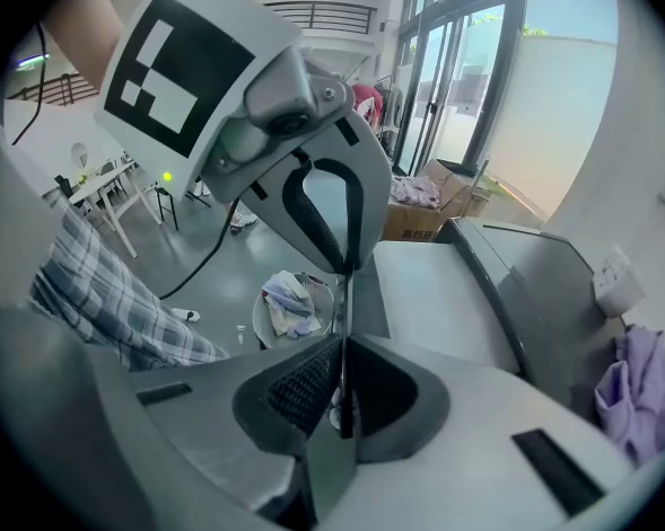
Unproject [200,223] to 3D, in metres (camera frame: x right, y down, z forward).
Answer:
(-1.426, -0.424, 1.570)

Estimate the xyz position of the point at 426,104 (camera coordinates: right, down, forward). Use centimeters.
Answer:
(118.8, -210.7, 147.4)

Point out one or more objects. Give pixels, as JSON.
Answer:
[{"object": "drawer", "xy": [434, 298]}]

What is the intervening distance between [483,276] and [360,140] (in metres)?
0.170

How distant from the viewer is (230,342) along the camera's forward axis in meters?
0.877

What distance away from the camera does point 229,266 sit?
1.214m

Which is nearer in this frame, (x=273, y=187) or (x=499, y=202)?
(x=273, y=187)

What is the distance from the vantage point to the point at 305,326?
922mm

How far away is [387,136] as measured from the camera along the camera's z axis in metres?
2.332

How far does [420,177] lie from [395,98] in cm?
205.4

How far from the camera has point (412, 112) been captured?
1.867m

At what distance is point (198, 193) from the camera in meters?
1.828

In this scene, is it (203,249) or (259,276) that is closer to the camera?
(259,276)

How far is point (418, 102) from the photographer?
1.653 meters

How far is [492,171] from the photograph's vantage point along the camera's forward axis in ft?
2.967

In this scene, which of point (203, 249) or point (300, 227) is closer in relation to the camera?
point (300, 227)

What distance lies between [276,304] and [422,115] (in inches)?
110.35

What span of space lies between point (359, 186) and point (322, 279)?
44.07 inches
